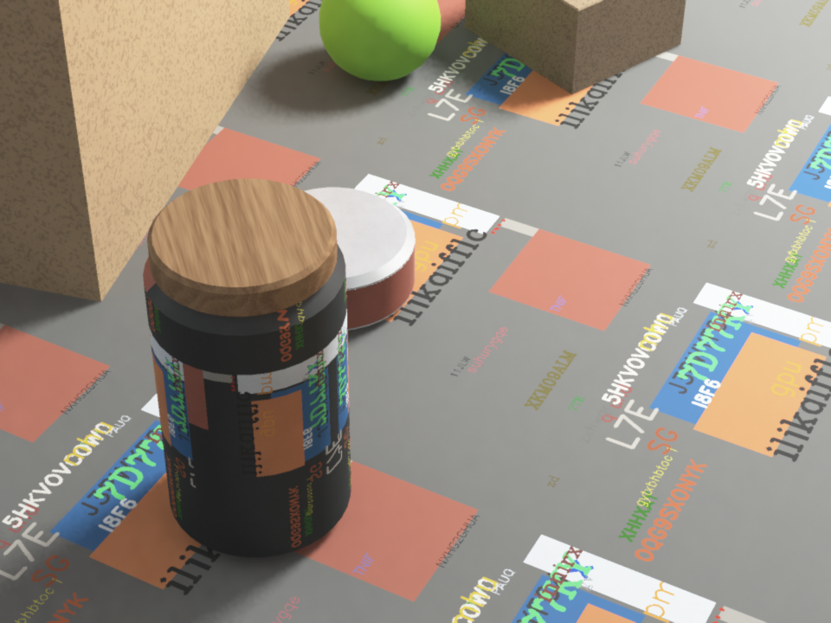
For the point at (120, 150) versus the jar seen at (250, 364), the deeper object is the point at (120, 150).
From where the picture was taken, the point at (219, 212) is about 711 mm away.
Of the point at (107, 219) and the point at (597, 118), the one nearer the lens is the point at (107, 219).
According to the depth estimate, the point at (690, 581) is 764 mm from the camera.
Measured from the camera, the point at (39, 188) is 870 mm away.
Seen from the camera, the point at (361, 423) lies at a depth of 839 mm.
